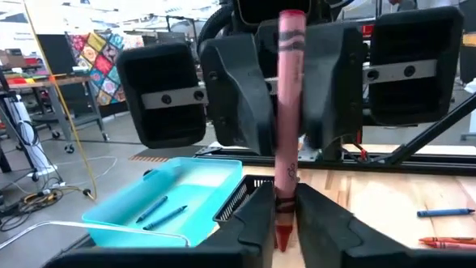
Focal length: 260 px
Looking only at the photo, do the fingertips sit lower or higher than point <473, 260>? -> higher
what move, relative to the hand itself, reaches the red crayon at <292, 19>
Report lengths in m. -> right 0.000; up 0.066; back 0.000
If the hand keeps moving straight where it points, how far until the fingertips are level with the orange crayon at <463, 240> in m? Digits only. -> 0.211
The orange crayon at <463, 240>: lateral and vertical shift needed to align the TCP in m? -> right 0.281; down 0.197
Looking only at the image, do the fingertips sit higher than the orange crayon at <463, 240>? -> yes
